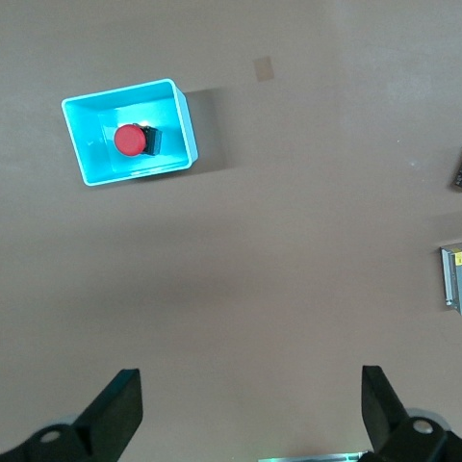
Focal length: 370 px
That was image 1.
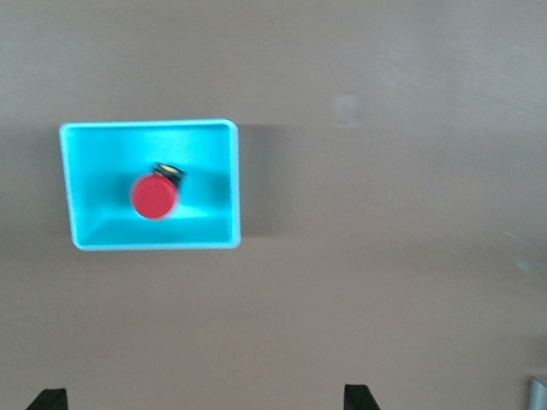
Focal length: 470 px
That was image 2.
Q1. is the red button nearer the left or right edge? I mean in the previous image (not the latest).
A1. left

